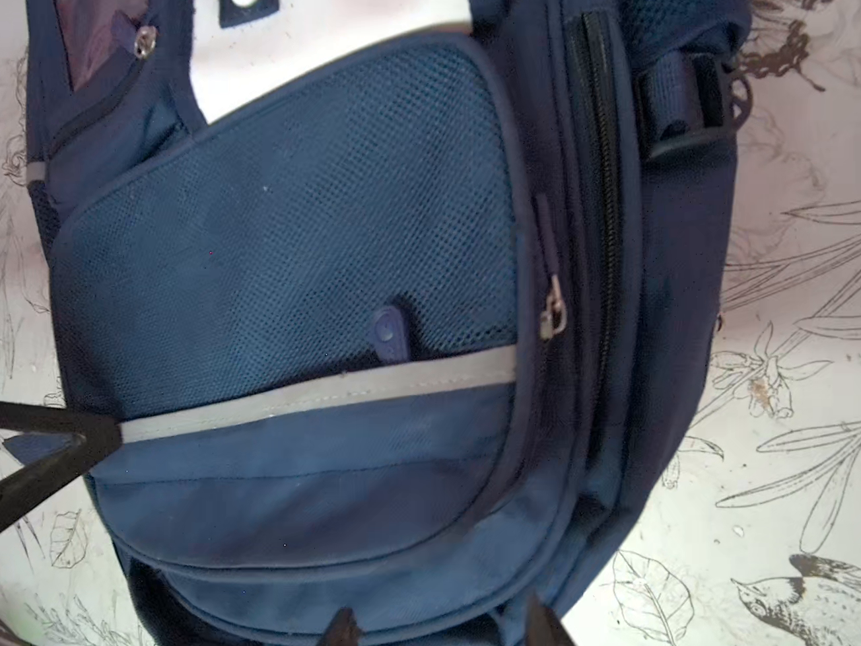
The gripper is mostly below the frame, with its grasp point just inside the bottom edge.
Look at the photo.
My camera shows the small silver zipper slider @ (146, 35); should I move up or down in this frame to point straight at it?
It has to go up to point at the small silver zipper slider @ (146, 35).
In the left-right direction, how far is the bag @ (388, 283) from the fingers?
Approximately 14 millimetres to the left.
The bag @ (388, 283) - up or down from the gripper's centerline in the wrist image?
The gripper should go up.
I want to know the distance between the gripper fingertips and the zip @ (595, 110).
approx 141 millimetres
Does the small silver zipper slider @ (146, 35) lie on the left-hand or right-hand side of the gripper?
Left, I think.
